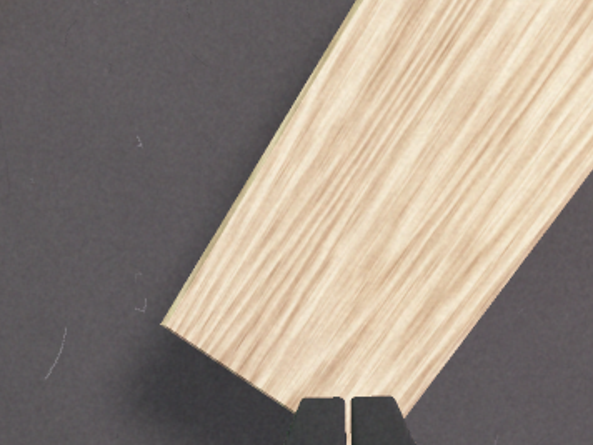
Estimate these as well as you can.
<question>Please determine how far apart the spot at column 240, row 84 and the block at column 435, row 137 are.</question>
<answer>84 mm</answer>
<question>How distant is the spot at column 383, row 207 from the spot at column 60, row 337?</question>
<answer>137 mm</answer>
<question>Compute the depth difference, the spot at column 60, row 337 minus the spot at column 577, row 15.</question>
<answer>113 mm</answer>
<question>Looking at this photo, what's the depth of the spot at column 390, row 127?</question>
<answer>164 mm</answer>
